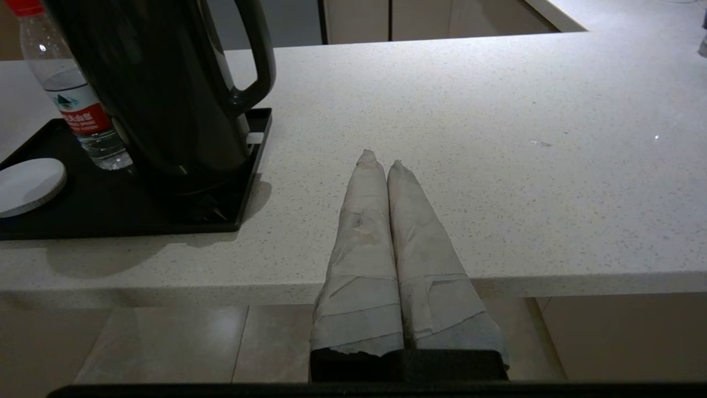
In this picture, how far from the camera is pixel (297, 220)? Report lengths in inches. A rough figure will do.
It's 15 in away.
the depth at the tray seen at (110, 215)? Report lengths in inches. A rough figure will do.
16 in or so.
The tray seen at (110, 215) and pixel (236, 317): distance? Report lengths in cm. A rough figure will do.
90 cm or so.
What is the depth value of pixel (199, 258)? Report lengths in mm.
Depth: 352 mm.
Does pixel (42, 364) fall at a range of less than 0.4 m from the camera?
no
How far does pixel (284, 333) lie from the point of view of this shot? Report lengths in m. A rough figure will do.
Approximately 1.16 m.
